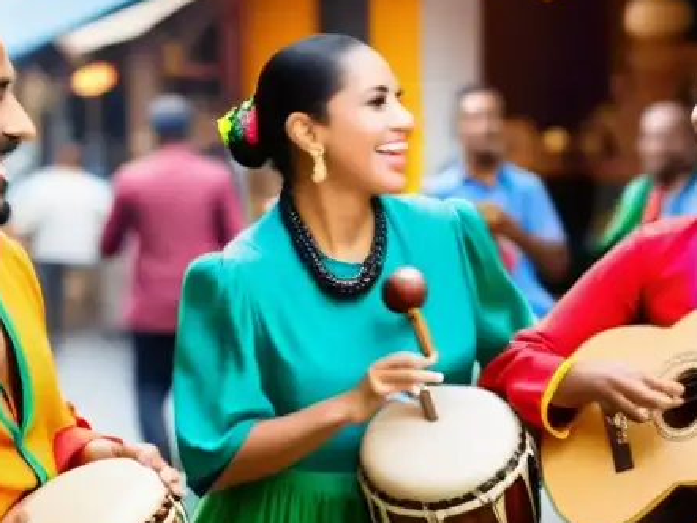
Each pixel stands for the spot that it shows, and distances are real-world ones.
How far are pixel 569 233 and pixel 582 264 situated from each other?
31cm

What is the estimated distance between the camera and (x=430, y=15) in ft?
46.6

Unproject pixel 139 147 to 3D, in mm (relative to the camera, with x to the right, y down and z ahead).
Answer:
(-2476, -1349, 23234)

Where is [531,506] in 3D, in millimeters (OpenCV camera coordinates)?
(337, 450, 3563)

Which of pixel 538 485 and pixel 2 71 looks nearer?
pixel 2 71

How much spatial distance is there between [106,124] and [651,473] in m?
21.9

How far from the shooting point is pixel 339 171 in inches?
149

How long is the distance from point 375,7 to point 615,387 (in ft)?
38.4

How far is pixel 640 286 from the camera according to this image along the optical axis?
3.86 m

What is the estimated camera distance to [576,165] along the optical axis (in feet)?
48.1

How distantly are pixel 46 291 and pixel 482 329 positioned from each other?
40.8 ft

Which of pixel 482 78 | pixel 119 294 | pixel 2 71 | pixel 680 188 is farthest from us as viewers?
pixel 119 294

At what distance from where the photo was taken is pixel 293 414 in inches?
143

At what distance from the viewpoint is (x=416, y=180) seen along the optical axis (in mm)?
15343

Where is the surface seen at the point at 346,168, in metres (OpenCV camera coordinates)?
(0.00, -0.18, 3.78)

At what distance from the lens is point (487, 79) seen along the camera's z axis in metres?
14.7

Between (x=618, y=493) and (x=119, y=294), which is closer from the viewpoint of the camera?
(x=618, y=493)

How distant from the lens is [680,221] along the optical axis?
387cm

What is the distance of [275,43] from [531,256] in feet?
29.9

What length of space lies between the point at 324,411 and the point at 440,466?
0.25m

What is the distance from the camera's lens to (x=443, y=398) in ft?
12.0

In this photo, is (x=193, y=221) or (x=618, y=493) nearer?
(x=618, y=493)

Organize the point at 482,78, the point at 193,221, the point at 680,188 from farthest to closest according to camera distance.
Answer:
the point at 482,78
the point at 193,221
the point at 680,188
